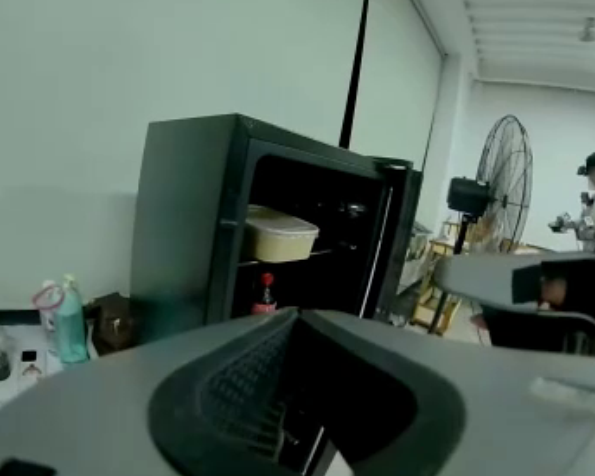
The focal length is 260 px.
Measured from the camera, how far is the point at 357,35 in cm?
113.5

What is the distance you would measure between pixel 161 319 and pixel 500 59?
4461 millimetres

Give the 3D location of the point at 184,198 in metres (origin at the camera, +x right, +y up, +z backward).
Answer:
(-0.142, 0.047, -0.308)

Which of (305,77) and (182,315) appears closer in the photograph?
(182,315)

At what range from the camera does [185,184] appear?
304mm

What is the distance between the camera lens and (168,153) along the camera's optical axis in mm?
353

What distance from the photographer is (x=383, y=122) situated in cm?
159.1

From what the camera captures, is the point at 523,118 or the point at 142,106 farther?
the point at 523,118

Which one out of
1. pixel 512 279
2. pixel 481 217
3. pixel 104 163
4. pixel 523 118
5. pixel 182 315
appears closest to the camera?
pixel 512 279

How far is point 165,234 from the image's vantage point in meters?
0.362

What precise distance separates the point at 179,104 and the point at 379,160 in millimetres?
593

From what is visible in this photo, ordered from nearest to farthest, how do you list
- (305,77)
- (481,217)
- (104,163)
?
(104,163), (305,77), (481,217)

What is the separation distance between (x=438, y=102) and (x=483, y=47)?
1.224m

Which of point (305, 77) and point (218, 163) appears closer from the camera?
point (218, 163)

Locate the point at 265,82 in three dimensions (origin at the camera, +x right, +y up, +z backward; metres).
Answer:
(-0.117, 0.570, -0.842)

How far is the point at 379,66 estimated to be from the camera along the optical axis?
1383 millimetres

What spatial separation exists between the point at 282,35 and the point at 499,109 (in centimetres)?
388.5

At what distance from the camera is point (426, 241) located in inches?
92.97

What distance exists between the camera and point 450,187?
3.866ft

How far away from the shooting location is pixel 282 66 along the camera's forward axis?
0.870 m

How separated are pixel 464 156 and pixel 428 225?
155.1cm

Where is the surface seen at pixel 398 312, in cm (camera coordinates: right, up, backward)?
(80.9, -61.8, -206.7)

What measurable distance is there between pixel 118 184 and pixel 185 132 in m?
0.464
